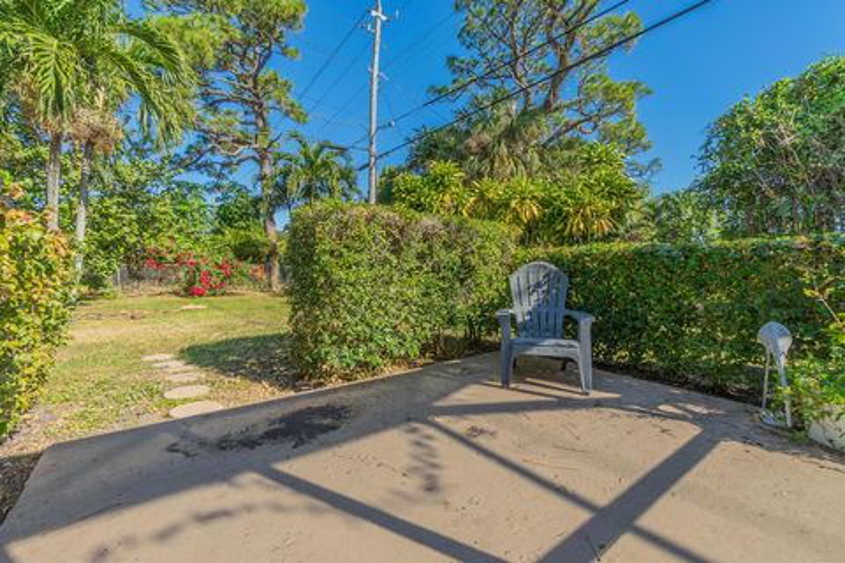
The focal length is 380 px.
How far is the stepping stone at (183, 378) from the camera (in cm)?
350.8
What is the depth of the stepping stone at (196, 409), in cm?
272.7
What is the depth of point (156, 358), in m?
4.229
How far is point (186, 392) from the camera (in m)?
3.078
